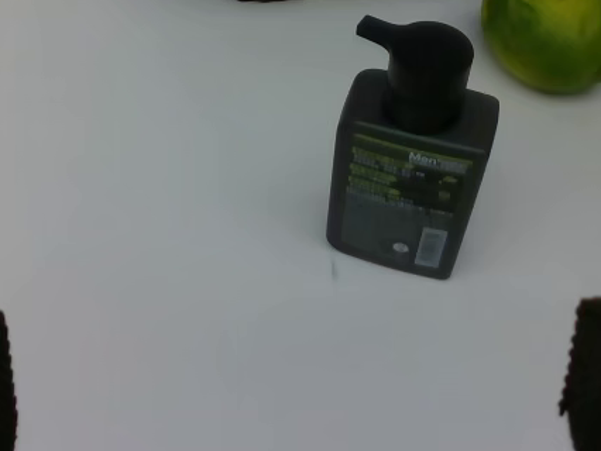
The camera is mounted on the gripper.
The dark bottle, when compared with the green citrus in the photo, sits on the left.
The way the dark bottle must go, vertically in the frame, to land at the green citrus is up.
